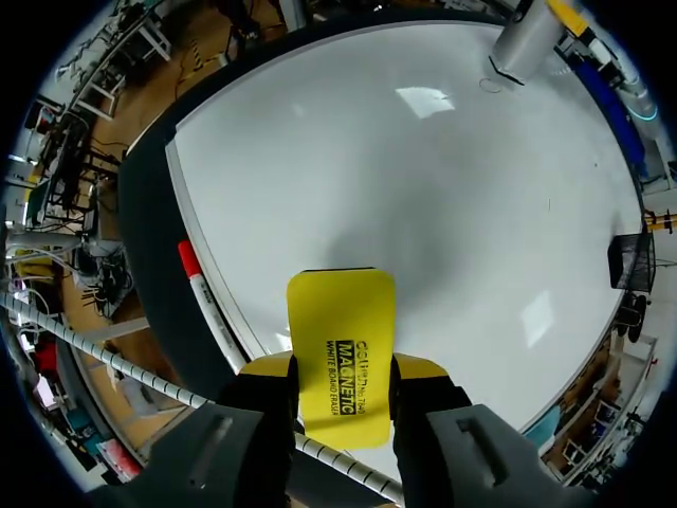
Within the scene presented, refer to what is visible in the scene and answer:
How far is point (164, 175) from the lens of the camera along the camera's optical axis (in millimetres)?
184

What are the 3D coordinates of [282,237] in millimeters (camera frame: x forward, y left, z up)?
(175, 49, 17)

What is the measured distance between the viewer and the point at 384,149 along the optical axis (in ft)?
0.568

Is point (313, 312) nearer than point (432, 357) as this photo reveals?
Yes

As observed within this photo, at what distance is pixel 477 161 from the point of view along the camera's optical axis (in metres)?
0.169

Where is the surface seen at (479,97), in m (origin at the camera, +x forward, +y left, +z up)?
(0.169, -0.155, 0.184)

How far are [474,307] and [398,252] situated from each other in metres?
0.086

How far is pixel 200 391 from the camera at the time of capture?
17.8 centimetres

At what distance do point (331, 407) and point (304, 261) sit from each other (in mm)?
112

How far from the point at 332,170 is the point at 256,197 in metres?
0.069

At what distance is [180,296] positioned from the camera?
0.180 meters

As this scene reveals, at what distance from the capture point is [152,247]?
182 millimetres

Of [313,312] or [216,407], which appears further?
[313,312]

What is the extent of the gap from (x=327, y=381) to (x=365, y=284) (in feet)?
0.160

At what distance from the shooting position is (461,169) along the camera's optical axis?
0.557ft

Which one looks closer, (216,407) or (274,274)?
(216,407)

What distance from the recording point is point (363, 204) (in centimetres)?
17.3
